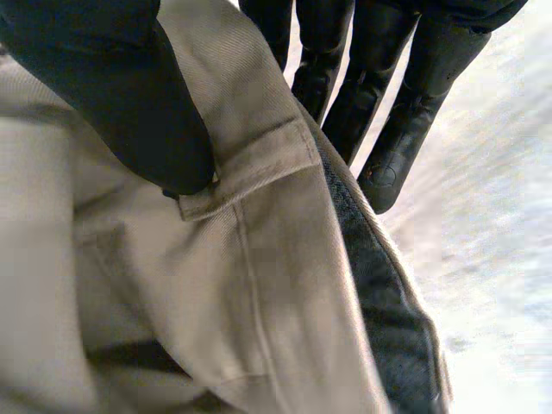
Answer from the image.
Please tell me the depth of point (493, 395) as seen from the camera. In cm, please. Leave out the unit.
51.1

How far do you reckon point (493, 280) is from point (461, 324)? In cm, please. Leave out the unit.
8.7

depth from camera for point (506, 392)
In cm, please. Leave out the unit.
50.3

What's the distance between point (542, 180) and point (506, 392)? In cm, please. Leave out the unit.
32.0

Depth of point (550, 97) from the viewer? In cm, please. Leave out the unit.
50.9

